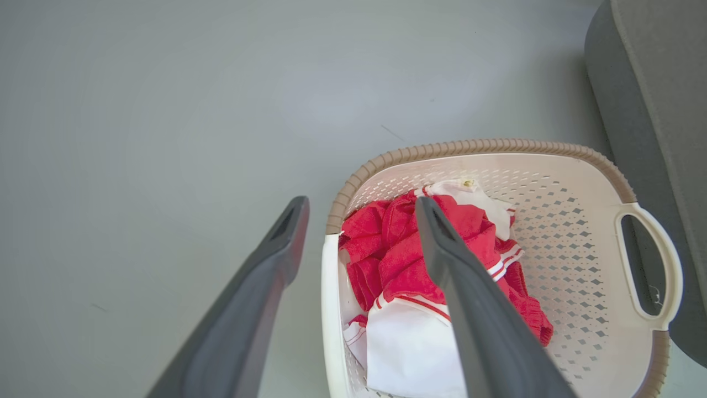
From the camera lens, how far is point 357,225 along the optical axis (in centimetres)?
24.1

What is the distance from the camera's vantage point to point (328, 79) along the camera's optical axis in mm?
315

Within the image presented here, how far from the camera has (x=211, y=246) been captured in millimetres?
273

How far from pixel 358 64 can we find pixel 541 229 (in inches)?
10.62

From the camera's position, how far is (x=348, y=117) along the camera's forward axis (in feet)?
1.02

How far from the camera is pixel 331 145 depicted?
1.002ft

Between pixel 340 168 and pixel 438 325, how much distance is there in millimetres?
180

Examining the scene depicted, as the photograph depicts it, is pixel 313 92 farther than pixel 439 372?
Yes

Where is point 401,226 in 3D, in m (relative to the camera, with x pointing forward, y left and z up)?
(0.242, -0.044, -0.033)

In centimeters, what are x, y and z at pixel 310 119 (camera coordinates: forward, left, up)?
(30.7, 4.7, 8.1)

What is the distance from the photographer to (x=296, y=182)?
0.969 ft

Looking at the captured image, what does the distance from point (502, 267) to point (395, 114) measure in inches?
7.68

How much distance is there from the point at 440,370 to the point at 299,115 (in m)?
0.28

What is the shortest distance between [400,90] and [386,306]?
0.24 metres

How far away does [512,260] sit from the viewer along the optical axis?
0.27m

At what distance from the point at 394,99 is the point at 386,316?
9.20 inches

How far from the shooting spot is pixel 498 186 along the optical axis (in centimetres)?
26.5

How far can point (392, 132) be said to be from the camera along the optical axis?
1.028ft

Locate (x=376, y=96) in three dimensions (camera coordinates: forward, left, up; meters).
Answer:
(0.317, -0.029, 0.110)

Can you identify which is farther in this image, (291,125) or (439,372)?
(291,125)
